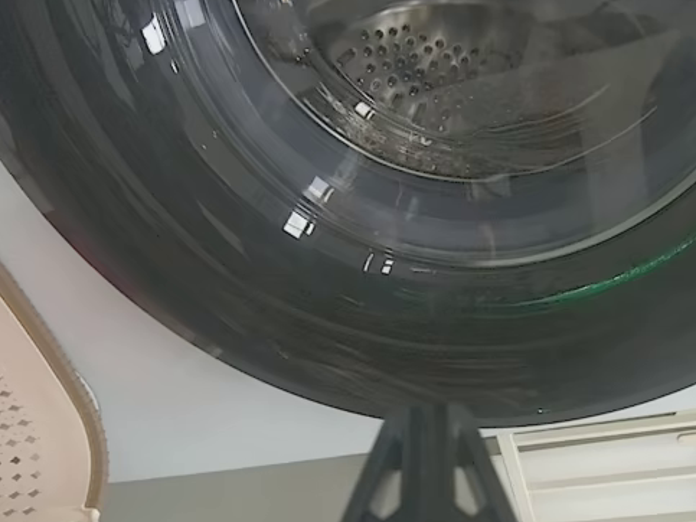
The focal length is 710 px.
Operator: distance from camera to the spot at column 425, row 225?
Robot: approx. 44.1 centimeters
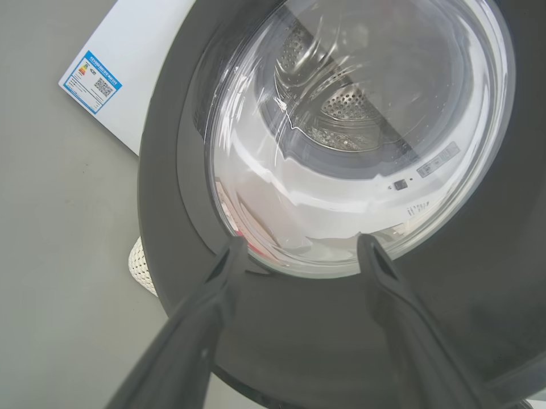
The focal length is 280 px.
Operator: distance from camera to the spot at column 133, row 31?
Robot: approx. 39.4 centimeters
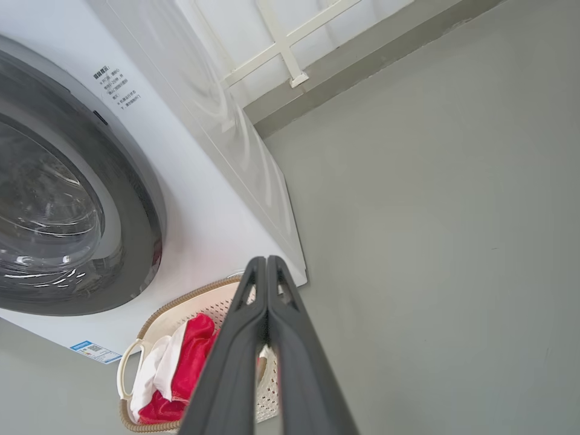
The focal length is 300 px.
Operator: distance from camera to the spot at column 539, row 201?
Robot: approx. 54.5 centimeters
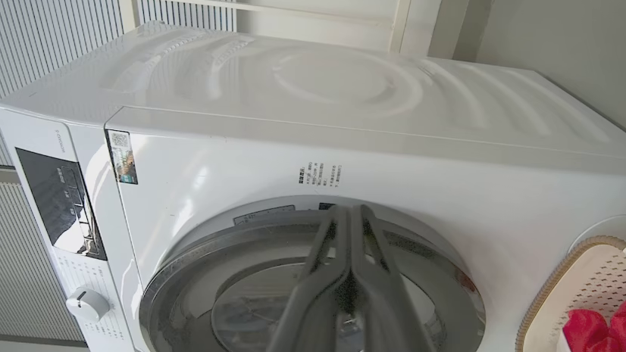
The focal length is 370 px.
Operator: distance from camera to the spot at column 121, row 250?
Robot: approx. 48.8 centimeters
